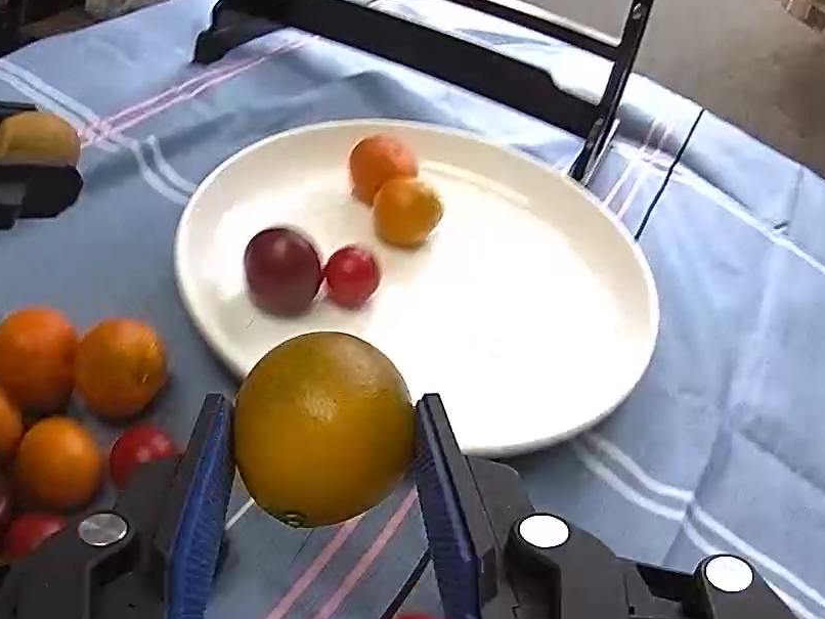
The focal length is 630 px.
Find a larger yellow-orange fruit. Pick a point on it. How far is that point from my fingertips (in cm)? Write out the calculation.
Where the fingertips would meet: at (330, 425), depth ~ 12.9 cm
Larger yellow-orange fruit: at (323, 427), depth ~ 11.1 cm
Ahead = object depth - fingertip depth = 11.1 - 12.9 = -1.8 cm
Right of the fingertips ~ -0.1 cm
Down from the fingertips ~ -0.5 cm
Straight-line distance = sqrt(ahead**2 + right**2 + down**2) = sqrt((-1.8)**2 + (-0.1)**2 + (-0.5)**2) = 1.9 cm
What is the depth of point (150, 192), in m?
0.38
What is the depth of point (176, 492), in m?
0.09
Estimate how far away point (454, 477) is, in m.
0.09
